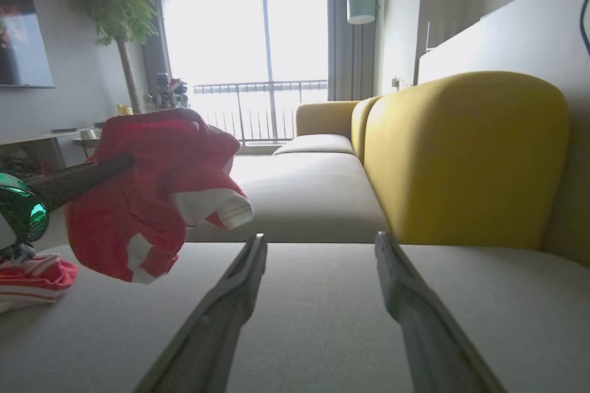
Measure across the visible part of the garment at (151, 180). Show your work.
True size ≈ 14.6 cm
Opposite edges: (138, 114), (169, 269)
Apparent size = √((169 − 138)² + (269 − 114)²) = 158 px
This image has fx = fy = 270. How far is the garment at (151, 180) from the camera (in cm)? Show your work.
Depth = focal length × true size / apparent size = 270 × 14.6 / 158 = 24.9 cm
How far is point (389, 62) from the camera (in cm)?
244.8
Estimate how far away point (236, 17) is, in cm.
354.6
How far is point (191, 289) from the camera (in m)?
0.37
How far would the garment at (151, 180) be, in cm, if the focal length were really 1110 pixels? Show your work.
Depth = focal length × true size / apparent size = 1110 × 14.6 / 158 = 102.6 cm
